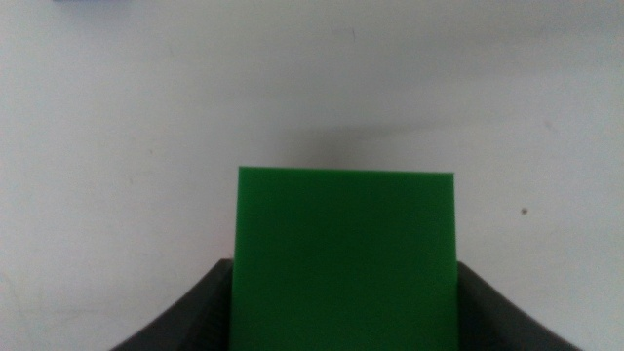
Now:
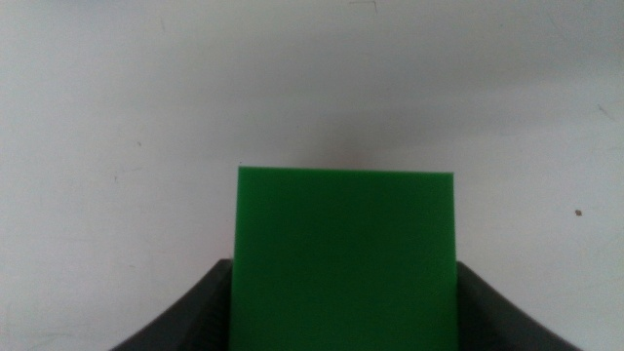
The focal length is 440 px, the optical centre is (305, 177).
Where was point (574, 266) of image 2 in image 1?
[518, 256]
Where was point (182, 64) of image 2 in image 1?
[187, 80]
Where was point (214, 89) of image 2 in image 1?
[215, 102]
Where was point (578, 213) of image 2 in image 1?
[524, 212]
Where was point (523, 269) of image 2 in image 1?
[475, 258]
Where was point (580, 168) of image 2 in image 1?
[527, 173]
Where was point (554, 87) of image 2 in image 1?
[508, 103]
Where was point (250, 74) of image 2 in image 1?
[246, 89]
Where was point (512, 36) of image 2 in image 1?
[474, 57]
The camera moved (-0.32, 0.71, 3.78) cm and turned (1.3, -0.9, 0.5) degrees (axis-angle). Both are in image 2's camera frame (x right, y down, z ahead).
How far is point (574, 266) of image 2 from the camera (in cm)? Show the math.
Match in image 1: (518, 256)
Lens distortion: small
With the camera's turn undone = (518, 256) rotated by (-1.3, 0.9, -0.5) degrees = (528, 265)
Disparity in x = 528 − 574 = -46 px
Pixels from centre = 528 − 305 = 223 px
Depth = (focal length × move right − pixels from centre × move ahead) ÷ disparity = (440 × (-0.32) − 223 × 3.78) ÷ (-46) = (-140.8 − 842.94) ÷ (-46) = -983.74 ÷ (-46) = 21.4 cm
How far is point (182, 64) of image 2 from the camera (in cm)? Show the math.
Match in image 1: (187, 80)
Lens distortion: small
With the camera's turn undone = (187, 80) rotated by (-1.3, 0.9, -0.5) degrees = (194, 92)
Disparity in y = 92 − 64 = 28 px
Pixels from centre = 92 − 177 = -85 px
Depth = (focal length × move down − pixels from centre × move ahead) ÷ disparity = (440 × 0.71 − (-85) × 3.78) ÷ 28 = (312.4 − (-321.3)) ÷ 28 = 633.7 ÷ 28 = 22.6 cm
